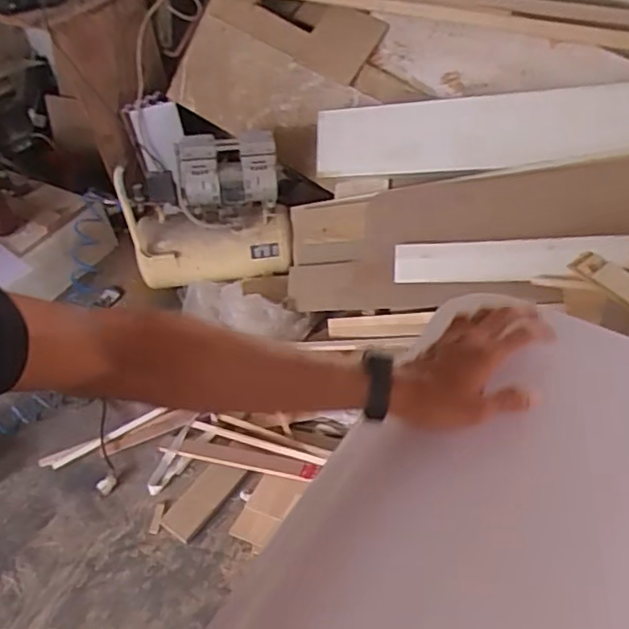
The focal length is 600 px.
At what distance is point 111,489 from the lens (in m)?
1.531

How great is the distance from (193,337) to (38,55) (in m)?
2.182

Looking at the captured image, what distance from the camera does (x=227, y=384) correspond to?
1.517 feet

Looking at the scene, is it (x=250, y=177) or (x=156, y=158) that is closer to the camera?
(x=250, y=177)

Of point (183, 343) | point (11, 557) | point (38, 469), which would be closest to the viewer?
point (183, 343)

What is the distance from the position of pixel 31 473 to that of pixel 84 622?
0.469 meters

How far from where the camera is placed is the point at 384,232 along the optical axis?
5.577 ft

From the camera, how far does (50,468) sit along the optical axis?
1.602 metres

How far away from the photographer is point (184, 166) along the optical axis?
1.722 meters

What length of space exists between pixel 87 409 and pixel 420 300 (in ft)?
3.209

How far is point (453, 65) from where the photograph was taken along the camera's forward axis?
181.4cm

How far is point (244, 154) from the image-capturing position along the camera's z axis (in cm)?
171.7

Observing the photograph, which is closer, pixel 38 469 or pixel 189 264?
pixel 38 469

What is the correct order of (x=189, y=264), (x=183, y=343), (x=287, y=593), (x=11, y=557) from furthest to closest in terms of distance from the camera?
1. (x=189, y=264)
2. (x=11, y=557)
3. (x=287, y=593)
4. (x=183, y=343)

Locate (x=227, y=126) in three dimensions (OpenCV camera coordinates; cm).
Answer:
(-27.6, -59.5, 191.2)

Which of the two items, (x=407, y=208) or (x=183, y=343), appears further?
(x=407, y=208)

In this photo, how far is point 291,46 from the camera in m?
1.935

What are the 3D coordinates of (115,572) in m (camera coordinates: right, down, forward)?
(-0.461, 0.597, 1.369)

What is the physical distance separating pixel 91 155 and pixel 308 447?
1.486 m

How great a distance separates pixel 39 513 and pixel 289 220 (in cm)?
108.2

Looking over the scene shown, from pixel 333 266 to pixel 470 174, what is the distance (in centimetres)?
46.8

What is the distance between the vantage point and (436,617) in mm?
546

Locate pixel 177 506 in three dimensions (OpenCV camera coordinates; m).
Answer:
(-0.345, 0.485, 1.491)
